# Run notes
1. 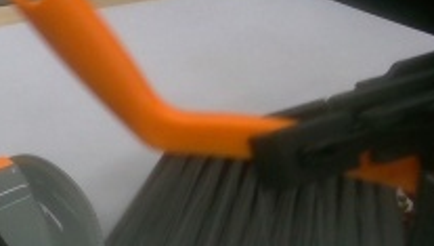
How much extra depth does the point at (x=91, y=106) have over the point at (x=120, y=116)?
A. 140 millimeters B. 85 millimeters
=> A
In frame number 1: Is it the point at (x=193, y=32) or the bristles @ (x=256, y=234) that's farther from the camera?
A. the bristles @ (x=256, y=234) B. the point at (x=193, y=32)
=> B
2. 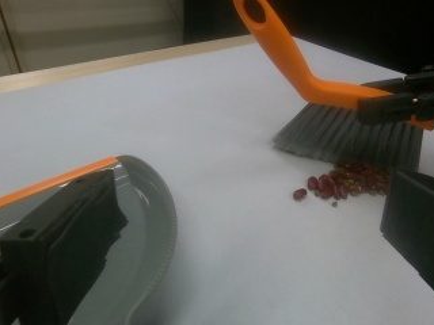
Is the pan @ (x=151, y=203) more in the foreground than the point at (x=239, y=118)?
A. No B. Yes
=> B
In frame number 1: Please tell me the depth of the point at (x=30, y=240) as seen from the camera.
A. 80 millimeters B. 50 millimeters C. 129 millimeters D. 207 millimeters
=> D
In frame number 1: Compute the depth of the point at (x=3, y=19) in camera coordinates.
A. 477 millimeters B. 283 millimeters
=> A
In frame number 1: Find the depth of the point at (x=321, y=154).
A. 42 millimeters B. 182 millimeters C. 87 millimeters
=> B
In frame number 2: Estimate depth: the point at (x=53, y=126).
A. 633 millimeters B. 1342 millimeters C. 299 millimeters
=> C
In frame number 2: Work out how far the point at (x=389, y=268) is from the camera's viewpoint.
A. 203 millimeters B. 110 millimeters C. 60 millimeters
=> A
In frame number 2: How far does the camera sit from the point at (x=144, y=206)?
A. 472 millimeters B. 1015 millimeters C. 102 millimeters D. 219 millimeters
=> D
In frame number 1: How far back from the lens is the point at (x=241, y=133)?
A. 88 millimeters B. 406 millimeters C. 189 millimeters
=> C
